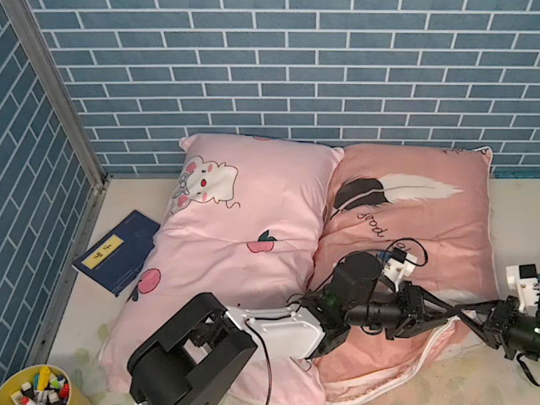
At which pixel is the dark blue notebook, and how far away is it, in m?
(119, 256), 1.075 m
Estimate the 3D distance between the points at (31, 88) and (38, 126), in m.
0.08
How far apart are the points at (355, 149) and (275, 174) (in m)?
0.23
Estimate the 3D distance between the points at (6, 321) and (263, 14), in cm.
75.1
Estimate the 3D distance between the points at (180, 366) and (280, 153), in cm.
70.3
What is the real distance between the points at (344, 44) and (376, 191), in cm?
31.9
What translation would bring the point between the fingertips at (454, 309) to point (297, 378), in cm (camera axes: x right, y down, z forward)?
-26.1, 11.6, 0.5
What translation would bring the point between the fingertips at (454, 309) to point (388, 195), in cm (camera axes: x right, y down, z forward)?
-6.8, -20.4, 27.2
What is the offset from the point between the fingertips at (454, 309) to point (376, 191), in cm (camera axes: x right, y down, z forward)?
-9.4, -21.3, 27.3
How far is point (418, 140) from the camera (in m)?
1.19
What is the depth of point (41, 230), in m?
1.02
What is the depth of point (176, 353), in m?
0.53
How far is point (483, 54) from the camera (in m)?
1.01
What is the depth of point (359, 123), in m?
1.15
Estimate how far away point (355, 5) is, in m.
0.93
